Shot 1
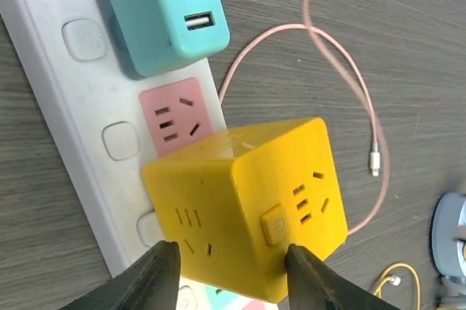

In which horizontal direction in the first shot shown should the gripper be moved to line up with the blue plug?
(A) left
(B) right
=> (A) left
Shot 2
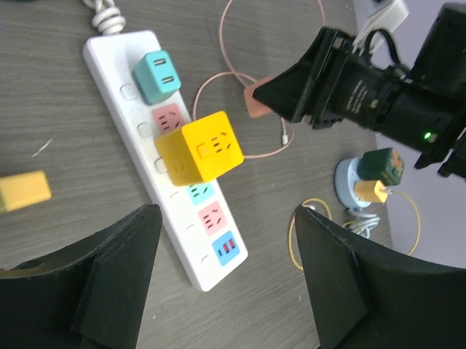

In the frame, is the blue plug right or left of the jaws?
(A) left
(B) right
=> (A) left
